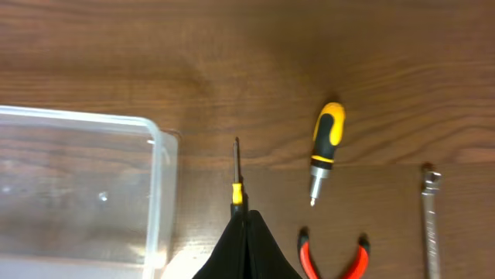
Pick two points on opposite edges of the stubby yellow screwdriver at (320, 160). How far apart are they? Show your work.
Real span: about 12.3 cm
Edges: (310, 203), (335, 102)
Span in the image = sqrt((335 - 310)^2 + (203 - 102)^2) = 104 px
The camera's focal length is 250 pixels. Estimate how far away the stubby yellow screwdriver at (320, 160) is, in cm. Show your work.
Distance from the camera = focal length * real span / span in the image = 250 * 12.3 / 104 = 29.6 cm
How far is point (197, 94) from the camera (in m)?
0.31
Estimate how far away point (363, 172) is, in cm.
30.2
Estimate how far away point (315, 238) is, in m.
0.30
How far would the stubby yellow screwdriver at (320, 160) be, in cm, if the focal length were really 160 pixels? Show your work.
Distance from the camera = focal length * real span / span in the image = 160 * 12.3 / 104 = 18.9 cm
